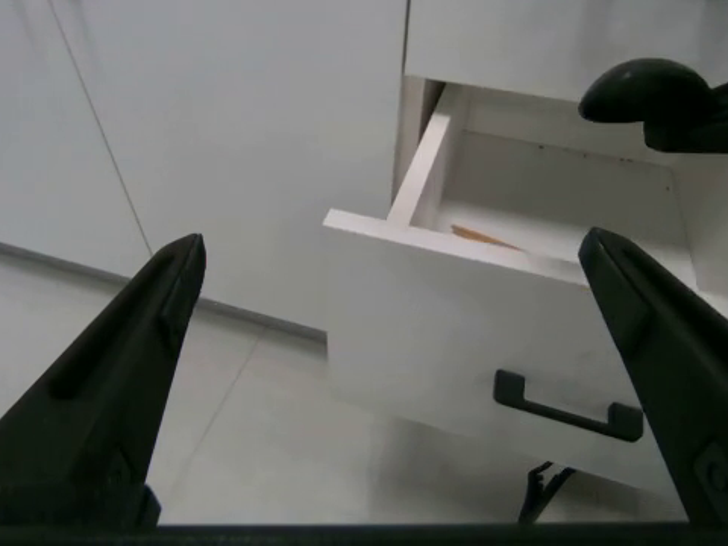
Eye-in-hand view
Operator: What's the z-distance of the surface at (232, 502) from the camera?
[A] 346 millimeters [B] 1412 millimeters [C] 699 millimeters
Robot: C
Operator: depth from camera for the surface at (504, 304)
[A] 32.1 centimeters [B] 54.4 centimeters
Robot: A
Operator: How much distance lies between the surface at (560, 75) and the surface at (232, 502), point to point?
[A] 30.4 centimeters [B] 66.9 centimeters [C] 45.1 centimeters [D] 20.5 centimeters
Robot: B
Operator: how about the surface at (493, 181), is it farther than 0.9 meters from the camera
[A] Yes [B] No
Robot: B
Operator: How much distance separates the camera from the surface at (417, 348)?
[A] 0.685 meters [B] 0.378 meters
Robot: B
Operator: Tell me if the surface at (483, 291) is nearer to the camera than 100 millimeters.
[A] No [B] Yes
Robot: A
